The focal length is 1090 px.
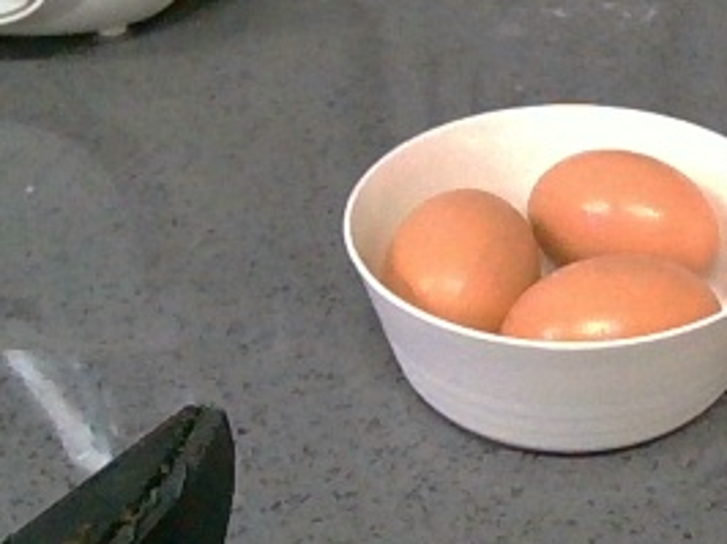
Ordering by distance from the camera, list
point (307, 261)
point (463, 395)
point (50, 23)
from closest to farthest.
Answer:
1. point (463, 395)
2. point (307, 261)
3. point (50, 23)

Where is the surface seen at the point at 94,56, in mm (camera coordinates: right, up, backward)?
(-117, 97, -507)

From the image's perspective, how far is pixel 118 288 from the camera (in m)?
0.353

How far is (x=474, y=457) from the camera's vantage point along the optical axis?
0.272 meters

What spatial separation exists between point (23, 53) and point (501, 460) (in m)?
0.338

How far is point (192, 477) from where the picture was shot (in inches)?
3.79

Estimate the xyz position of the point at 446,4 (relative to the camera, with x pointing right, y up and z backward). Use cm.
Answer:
(4.1, 13.3, -53.4)

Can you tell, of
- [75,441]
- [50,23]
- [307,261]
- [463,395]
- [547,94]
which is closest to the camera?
[463,395]

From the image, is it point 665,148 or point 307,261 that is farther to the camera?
point 307,261

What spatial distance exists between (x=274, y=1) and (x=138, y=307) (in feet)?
0.831

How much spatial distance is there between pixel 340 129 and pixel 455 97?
52mm

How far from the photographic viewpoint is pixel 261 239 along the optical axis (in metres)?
0.369

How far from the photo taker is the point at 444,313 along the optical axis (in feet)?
0.889

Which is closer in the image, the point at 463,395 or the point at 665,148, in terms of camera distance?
the point at 463,395

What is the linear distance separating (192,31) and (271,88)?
0.079m

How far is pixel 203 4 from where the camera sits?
555 millimetres

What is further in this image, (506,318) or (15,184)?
(15,184)

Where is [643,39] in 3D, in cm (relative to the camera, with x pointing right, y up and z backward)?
(12.9, 10.7, -48.5)

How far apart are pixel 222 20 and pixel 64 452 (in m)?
0.291

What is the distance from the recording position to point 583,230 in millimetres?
296

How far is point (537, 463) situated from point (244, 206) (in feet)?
0.526

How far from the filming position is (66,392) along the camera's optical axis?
31.4 centimetres

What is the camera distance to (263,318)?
0.332 metres
